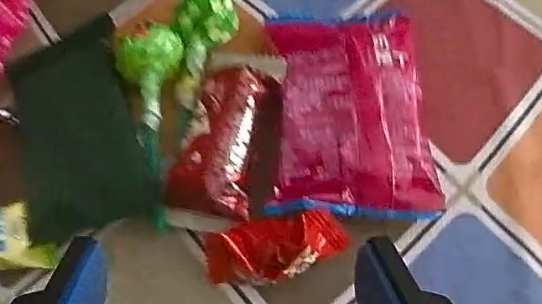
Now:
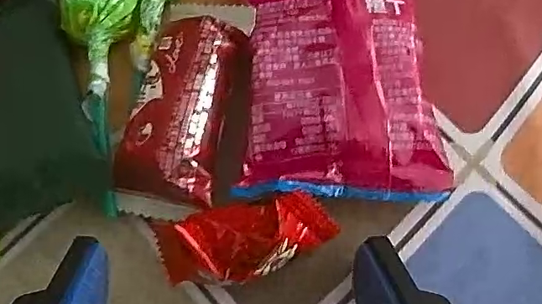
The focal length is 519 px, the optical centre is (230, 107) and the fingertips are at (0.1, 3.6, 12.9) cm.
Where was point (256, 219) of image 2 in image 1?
[285, 231]
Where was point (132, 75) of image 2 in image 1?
[180, 112]
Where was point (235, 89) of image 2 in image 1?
[268, 126]
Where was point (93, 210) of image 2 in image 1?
[145, 224]
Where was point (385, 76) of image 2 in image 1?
[390, 117]
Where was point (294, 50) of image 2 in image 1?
[316, 95]
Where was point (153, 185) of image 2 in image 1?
[200, 203]
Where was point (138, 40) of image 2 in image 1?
[183, 82]
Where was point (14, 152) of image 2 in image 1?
[73, 173]
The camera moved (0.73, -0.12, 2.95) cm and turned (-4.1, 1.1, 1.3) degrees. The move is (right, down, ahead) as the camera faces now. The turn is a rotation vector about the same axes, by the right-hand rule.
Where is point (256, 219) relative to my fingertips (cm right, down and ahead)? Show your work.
In image 1: (285, 231)
Lens distortion: small
Corrected for the turn = (285, 231) rotated by (4.1, -1.1, -1.3) degrees = (277, 191)
Shift in y = 191 - 219 = -28 px
Pixels from centre = 191 - 107 = 84 px
Depth = (focal length × move down - pixels from centre × move ahead) / shift = (519 × (-0.12) - 84 × 2.95) / (-28) = (-62.28 - 247.8) / (-28) = -310.08 / (-28) = 11.1 cm
Right of the camera = (x - centre x) × depth / focal length = (256 - 230) × 11.1 / 519 = 0.6 cm
Down from the camera = (y - centre y) × depth / focal length = (219 - 107) × 11.1 / 519 = 2.4 cm
Offset = (right, down, depth) - fingertips = (0.6, 2.4, 11.1) - (0.1, 3.6, 12.9) = (0.5, -1.2, -1.8) cm
Between the fingers? maybe
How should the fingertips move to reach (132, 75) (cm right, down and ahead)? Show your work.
In image 1: (180, 112)
Lens distortion: small
Corrected for the turn = (180, 112) rotated by (4.1, -1.1, -1.3) degrees = (170, 76)
Shift in x = 170 - 132 = 38 px
Pixels from centre = 170 - 230 = -60 px
Depth = (focal length × move right - pixels from centre × move ahead) / shift = (519 × 0.73 - (-60) × 2.95) / 38 = (378.87 - (-177)) / 38 = 555.87 / 38 = 14.6 cm
Right of the camera = (x - centre x) × depth / focal length = (132 - 230) × 14.6 / 519 = -2.8 cm
Down from the camera = (y - centre y) × depth / focal length = (75 - 107) × 14.6 / 519 = -0.9 cm
Offset = (right, down, depth) - fingertips = (-2.8, -0.9, 14.6) - (0.1, 3.6, 12.9) = (-2.9, -4.5, 1.7) cm
Between the fingers? no
